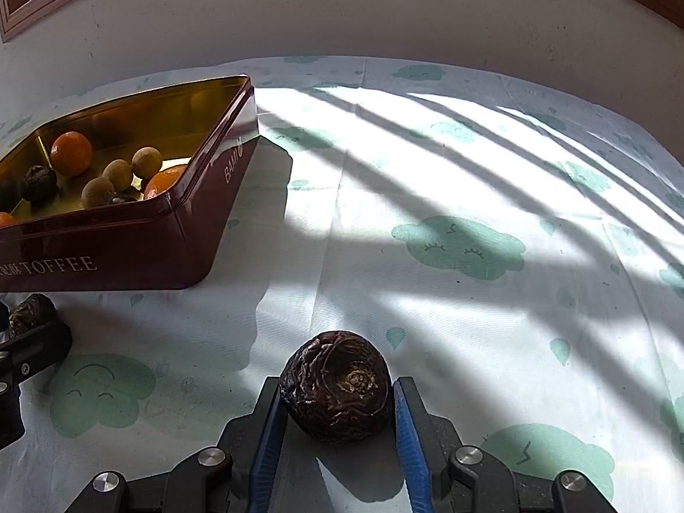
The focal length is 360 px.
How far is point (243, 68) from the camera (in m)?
0.40
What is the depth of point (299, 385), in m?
0.11
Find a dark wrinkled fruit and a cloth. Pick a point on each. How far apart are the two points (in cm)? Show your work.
Dark wrinkled fruit: at (335, 386), depth ≈ 10.7 cm
Cloth: at (527, 257), depth ≈ 17.3 cm
Gap across the image ≈ 11.3 cm
Depth gap = 17.3 - 10.7 = 6.6 cm
Distance = sqrt(gap across the image^2 + depth gap^2) = sqrt(11.3^2 + 6.6^2) = 13.1 cm
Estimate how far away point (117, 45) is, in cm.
50.0
